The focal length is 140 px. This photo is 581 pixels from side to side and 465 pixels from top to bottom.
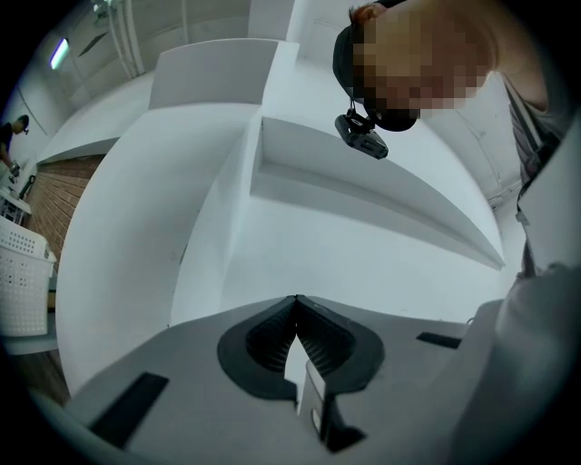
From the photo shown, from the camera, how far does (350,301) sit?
344 mm

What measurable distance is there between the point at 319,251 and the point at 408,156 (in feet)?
1.610

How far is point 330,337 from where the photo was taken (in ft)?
0.222

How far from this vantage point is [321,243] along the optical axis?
380 mm

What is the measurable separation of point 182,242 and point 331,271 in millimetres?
341

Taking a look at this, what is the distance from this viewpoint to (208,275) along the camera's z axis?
0.207m

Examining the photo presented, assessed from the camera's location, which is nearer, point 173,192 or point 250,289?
point 173,192

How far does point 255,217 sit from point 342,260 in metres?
0.274

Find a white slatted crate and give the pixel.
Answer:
[21, 281]

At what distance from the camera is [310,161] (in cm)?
40.8

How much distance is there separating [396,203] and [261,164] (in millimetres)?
559

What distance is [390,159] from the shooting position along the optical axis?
1.103 ft

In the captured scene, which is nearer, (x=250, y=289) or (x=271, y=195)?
(x=250, y=289)

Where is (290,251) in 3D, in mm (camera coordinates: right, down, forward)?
(-1, 52, 358)

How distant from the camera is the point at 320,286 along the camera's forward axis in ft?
1.124

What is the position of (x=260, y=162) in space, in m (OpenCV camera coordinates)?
(-0.099, -0.221, 0.403)

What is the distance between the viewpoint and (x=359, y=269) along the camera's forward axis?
0.378 metres

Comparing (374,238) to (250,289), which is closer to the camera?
(250,289)
